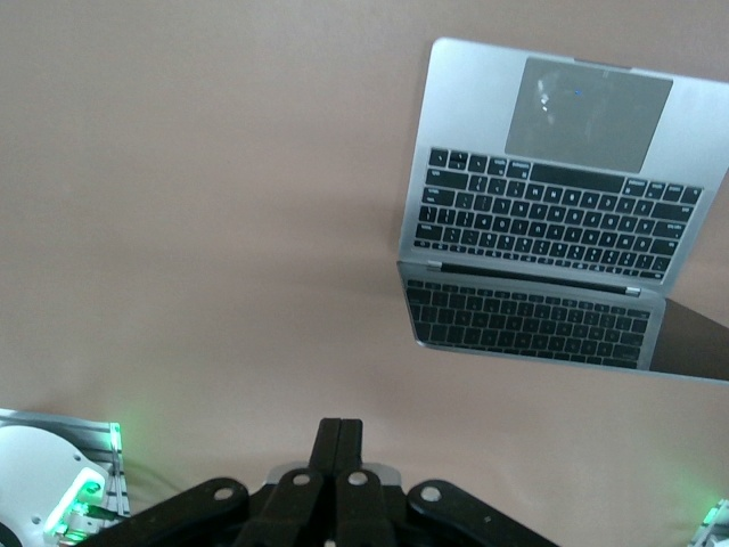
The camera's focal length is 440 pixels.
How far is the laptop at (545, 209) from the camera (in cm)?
45.2
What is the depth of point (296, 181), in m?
0.43
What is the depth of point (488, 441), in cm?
56.7
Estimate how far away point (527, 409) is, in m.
0.55
